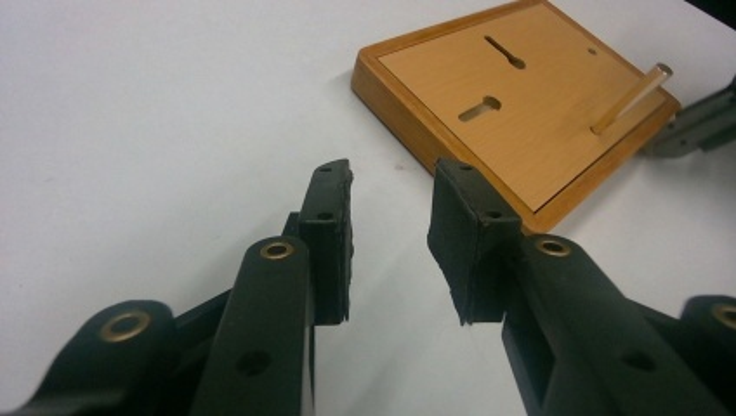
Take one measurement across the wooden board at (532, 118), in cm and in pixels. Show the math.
True span: about 12.4 cm
Opposite edges: (420, 31), (605, 175)
Span in pixels = sqrt((605 - 420)^2 + (175 - 31)^2) = 234 px
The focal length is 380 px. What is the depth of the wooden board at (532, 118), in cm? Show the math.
Distance from the camera = focal length * true span / span in pixels = 380 * 12.4 / 234 = 20.1 cm
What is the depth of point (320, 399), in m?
0.120
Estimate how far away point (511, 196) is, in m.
0.163
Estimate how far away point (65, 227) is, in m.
0.129
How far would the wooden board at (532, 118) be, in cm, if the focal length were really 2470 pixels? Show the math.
Distance from the camera = focal length * true span / span in pixels = 2470 * 12.4 / 234 = 130.9 cm
